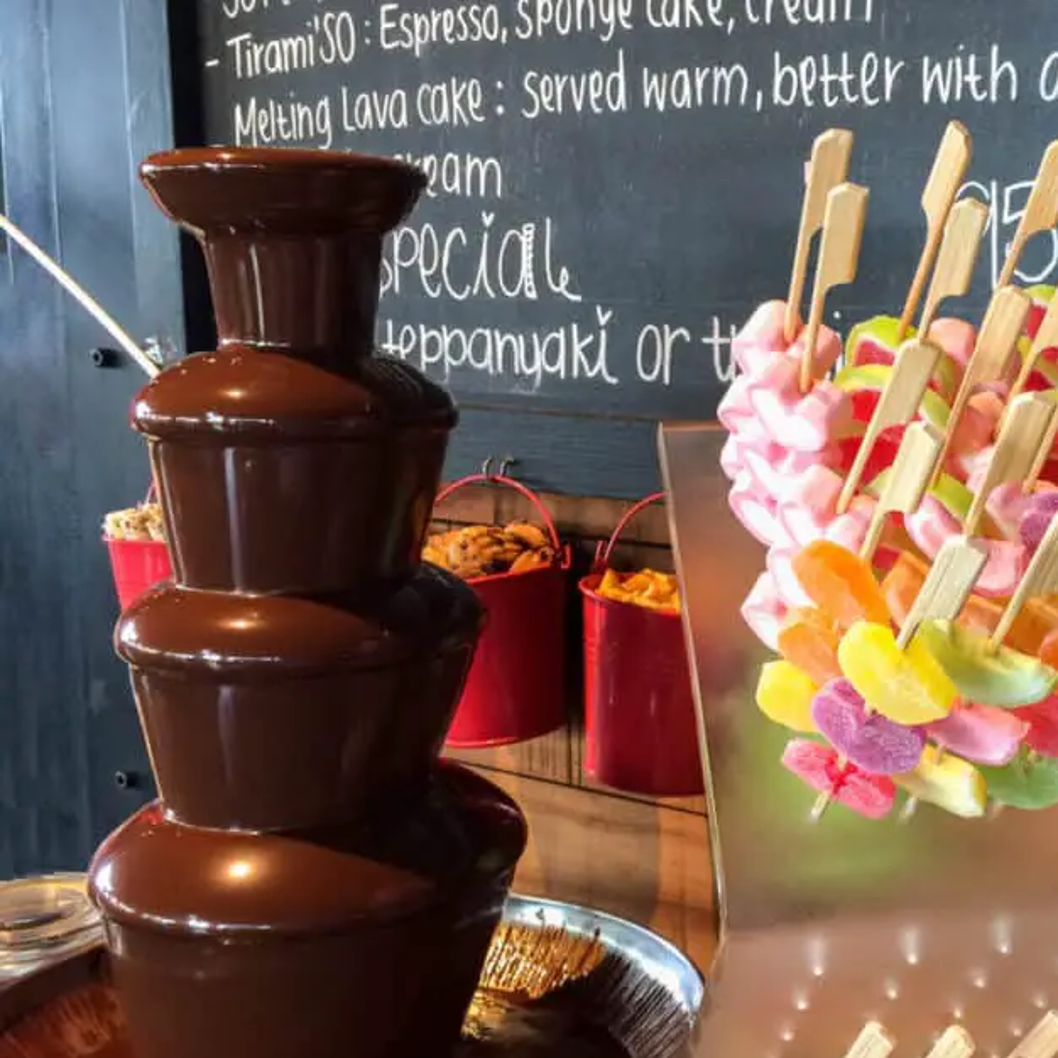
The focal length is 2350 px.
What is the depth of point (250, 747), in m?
0.830
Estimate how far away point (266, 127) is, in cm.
138.5
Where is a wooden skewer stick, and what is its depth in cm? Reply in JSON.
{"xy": [937, 210], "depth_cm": 80.5}
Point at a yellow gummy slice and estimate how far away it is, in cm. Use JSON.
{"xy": [894, 676], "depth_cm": 76.7}
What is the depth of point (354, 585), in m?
0.844
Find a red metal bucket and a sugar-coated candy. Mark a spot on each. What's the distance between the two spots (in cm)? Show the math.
Red metal bucket: at (638, 692), depth ≈ 115.5 cm
Sugar-coated candy: at (986, 665), depth ≈ 78.0 cm
Gap across the image ≈ 15.4 cm
Depth gap = 115.5 − 78.0 = 37.5 cm
Straight-line distance = √(gap across the image² + depth gap²) = √(15.4² + 37.5²) = 40.5 cm
